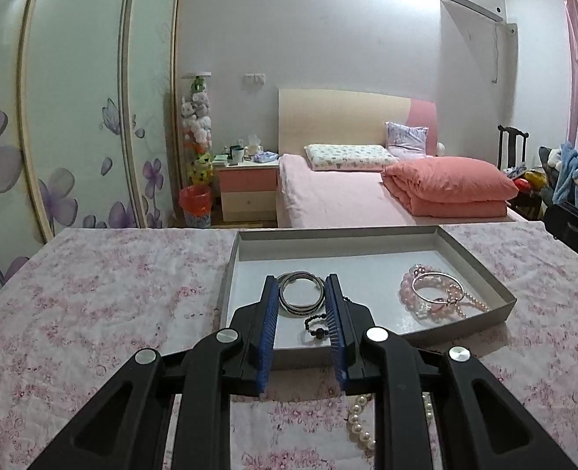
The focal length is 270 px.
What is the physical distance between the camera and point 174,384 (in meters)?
0.07

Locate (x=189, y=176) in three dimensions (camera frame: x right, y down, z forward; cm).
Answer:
(-82.9, -47.1, 210.7)

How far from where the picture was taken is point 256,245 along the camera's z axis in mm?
384

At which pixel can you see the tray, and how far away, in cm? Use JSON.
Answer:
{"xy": [486, 280], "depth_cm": 28.4}

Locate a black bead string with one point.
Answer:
[318, 326]

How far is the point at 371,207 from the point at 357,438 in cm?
124.5

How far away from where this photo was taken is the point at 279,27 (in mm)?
1734

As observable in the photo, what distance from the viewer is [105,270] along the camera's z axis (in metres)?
0.33

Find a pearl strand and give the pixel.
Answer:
(356, 425)

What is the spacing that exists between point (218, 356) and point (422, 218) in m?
1.33

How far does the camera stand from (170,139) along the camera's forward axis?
6.418ft

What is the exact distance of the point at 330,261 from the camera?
37.4cm

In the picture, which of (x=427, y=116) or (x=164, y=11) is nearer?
(x=164, y=11)

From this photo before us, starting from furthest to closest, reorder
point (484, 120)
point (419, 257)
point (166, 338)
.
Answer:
point (484, 120) → point (419, 257) → point (166, 338)

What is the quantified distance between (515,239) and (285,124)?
6.367ft

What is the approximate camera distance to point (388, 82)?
6.536 ft

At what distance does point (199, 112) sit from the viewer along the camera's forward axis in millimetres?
1840

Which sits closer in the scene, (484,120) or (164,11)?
(164,11)

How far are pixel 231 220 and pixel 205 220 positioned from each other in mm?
218

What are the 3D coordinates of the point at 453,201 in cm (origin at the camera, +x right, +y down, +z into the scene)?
(80.1, -15.3, 114.6)

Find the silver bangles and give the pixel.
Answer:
(301, 293)
